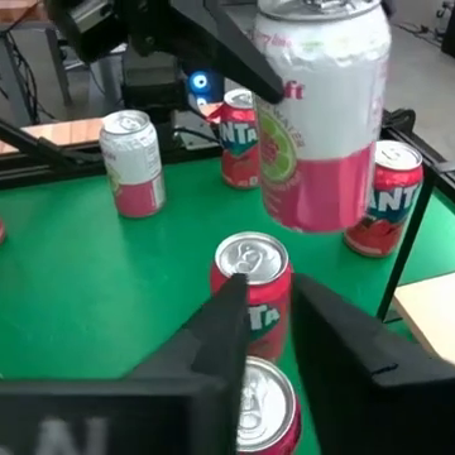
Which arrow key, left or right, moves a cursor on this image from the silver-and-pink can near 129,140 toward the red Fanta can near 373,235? right
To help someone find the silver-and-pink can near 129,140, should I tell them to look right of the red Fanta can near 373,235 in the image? no
